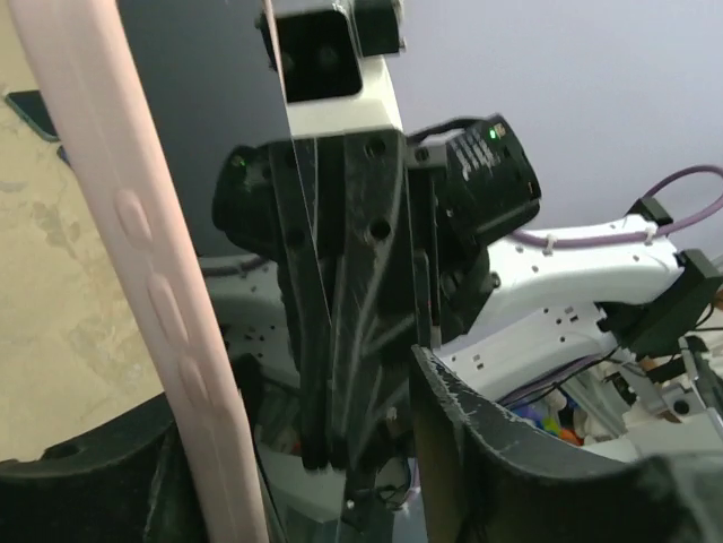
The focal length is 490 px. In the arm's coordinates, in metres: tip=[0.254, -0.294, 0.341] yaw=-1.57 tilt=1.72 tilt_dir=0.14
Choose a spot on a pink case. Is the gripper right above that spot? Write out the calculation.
Pink case: at (69, 28)
Spot straight below the gripper: (331, 355)
Offset right in the picture ~ -0.083 m
Offset up in the picture ~ -0.049 m, ignoring height (the point only appears above the landing spot because of the viewpoint)
Picture right, in the arm's axes = (cos(yaw), sin(yaw)) = (cos(-1.57), sin(-1.57)) = (0.001, -1.000)
Picture up, in the arm's axes = (-sin(yaw), cos(yaw)) = (1.000, 0.001)
Move = offset right * picture right + offset up * picture up = -0.083 * (0.001, -1.000) + (-0.049) * (1.000, 0.001) = (-0.049, 0.083) m
Goal = tip + move = (0.254, -0.294) + (-0.049, 0.083) = (0.205, -0.211) m
Length of the move = sqrt((-0.049)**2 + 0.083**2) = 0.096 m
Lined up (within 0.02 m)? 0.096 >= 0.02, so no
